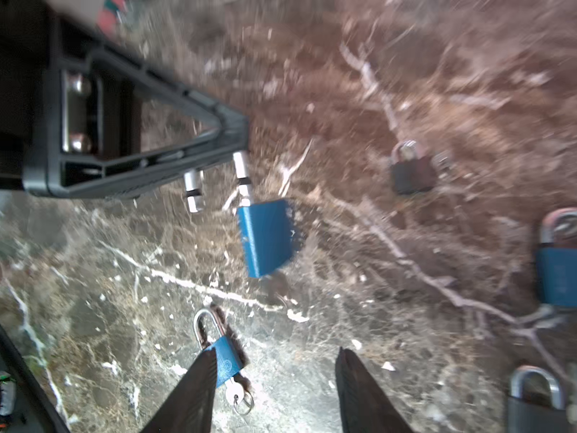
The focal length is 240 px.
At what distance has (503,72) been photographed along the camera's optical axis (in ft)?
0.82

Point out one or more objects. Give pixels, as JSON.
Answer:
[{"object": "open blue padlock", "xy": [266, 238]}]

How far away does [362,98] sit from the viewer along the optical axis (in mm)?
281

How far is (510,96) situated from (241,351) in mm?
344

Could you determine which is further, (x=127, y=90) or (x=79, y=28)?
(x=127, y=90)

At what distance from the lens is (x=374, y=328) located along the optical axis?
21.7 cm

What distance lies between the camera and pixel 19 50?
79 mm

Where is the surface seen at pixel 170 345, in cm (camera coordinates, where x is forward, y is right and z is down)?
(25.9, -13.3, 13.6)

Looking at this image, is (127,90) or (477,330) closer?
(127,90)

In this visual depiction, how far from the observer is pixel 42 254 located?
350mm

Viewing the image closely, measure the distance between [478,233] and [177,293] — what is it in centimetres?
30.6

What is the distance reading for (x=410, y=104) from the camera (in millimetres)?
265

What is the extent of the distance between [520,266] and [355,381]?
0.21 meters

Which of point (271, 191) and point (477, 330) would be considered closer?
point (477, 330)

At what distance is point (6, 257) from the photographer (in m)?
0.37

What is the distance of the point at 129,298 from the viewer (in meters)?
0.29

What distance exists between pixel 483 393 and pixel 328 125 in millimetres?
261

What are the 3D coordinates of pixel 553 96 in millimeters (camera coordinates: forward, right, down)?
(234, 233, -100)
